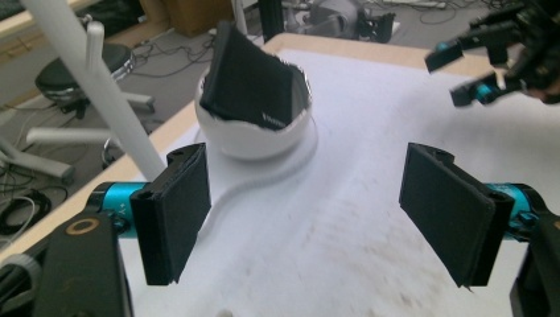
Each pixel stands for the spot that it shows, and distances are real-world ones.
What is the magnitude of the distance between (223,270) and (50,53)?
180.8 centimetres

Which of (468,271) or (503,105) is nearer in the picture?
(468,271)

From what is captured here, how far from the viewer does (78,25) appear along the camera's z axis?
0.17m

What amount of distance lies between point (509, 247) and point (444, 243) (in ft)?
0.79

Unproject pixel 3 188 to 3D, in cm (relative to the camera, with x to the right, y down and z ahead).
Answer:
(-130.3, 13.9, 134.1)

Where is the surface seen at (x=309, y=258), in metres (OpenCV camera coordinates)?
(0.028, 0.094, 0.269)

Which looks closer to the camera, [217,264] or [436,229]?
[436,229]

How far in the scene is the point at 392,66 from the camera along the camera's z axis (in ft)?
1.61

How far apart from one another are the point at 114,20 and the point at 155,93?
3.269 feet

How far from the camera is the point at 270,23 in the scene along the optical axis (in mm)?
1286

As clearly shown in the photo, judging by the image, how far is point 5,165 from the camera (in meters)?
1.43

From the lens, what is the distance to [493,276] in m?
0.24

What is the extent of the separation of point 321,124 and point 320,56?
0.21 meters

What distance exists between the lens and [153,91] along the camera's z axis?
1829 millimetres

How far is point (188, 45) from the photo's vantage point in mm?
2276

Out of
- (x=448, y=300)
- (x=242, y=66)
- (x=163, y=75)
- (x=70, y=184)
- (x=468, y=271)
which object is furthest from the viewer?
(x=163, y=75)

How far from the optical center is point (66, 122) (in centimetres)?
170.6
